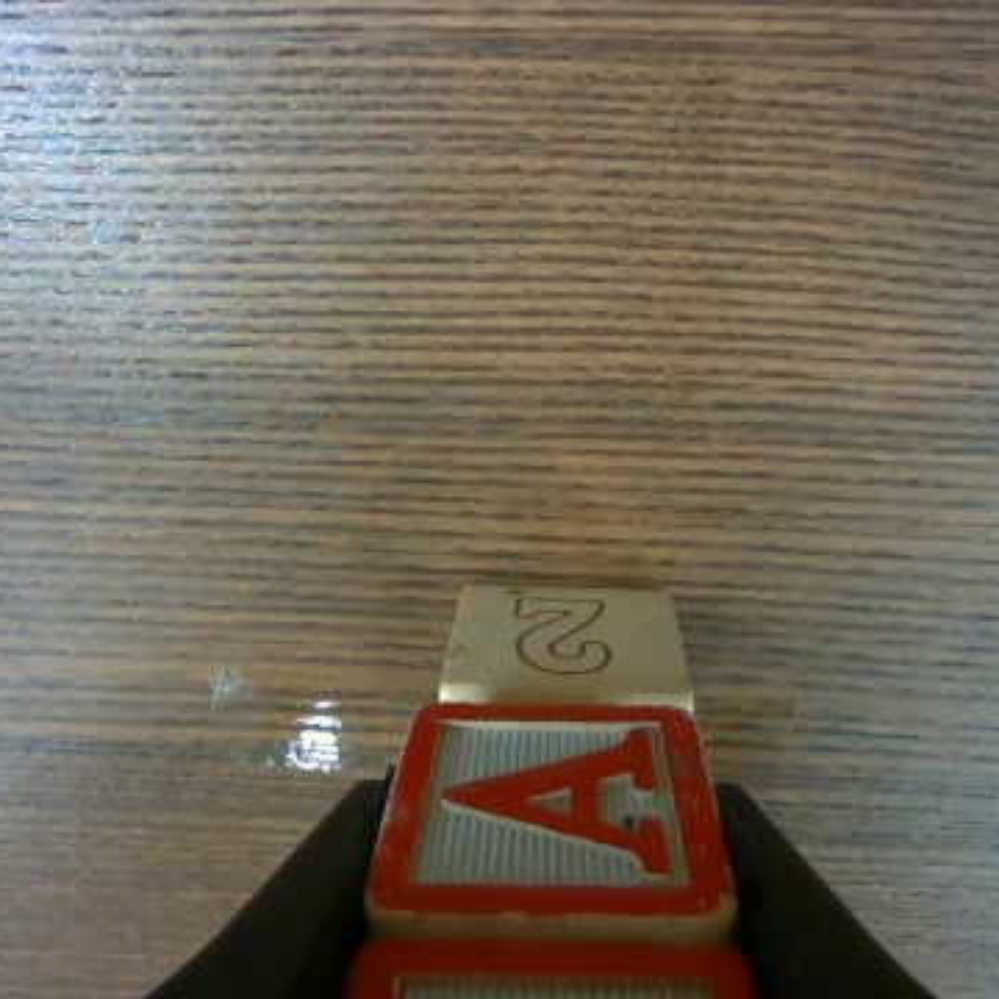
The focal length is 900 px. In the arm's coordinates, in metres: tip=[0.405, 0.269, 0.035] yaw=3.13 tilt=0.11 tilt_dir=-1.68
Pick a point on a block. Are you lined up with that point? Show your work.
Block: at (553, 642)
Going straight down, the gripper lands at: (552, 638)
Offset right in the picture ≈ 0.001 m
Offset up in the picture ≈ 0.011 m
Picture right, in the arm's axes = (cos(yaw), sin(yaw)) = (cos(3.13), sin(3.13)) = (-1.000, 0.012)
Picture up, in the arm's axes = (-sin(yaw), cos(yaw)) = (-0.012, -1.000)
Move = offset right × picture right + offset up × picture up = 0.001 × (-1.000, 0.012) + 0.011 × (-0.012, -1.000) = (-0.001, -0.011) m
Goal = tip + move = (0.405, 0.269) + (-0.001, -0.011) = (0.404, 0.258) m
Length of the move = √((-0.001)² + (-0.011)²) = 0.011 m
Lined up (within 0.02 m)? 0.011 < 0.02, so yes
